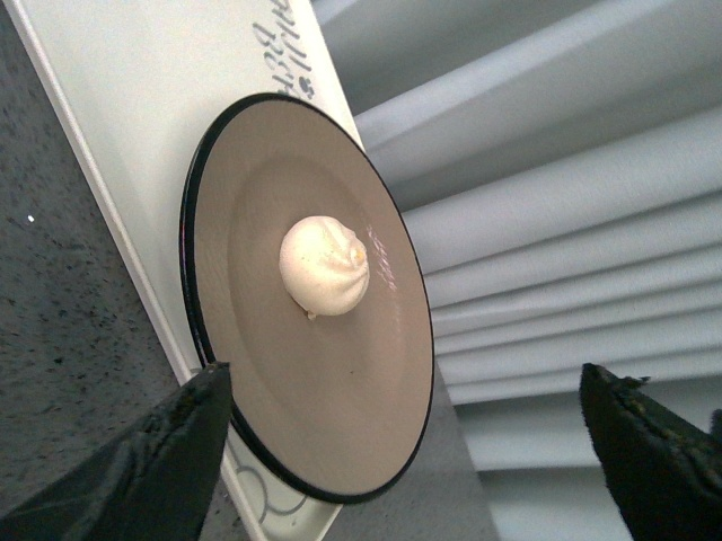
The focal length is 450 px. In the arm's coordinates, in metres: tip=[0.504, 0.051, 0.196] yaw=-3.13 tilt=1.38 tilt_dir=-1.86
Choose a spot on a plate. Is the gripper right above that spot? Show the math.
Plate: at (332, 391)
Going straight down, the gripper lands at: (60, 465)
Offset right in the image ≈ 0.113 m
Offset up in the image ≈ 0.066 m
Image right, in the arm's axes = (cos(yaw), sin(yaw)) = (cos(-3.13), sin(-3.13)) = (-1.000, -0.012)
Image up, in the arm's axes = (-sin(yaw), cos(yaw)) = (0.012, -1.000)
Move = offset right × image right + offset up × image up = 0.113 × (-1.000, -0.012) + 0.066 × (0.012, -1.000) = (-0.112, -0.067) m
New position = tip + move = (0.504, 0.051) + (-0.112, -0.067) = (0.392, -0.016) m
Length of the move = √((-0.112)² + (-0.067)²) = 0.131 m
Lined up (within 0.02 m)? 0.131 ≥ 0.02, so no
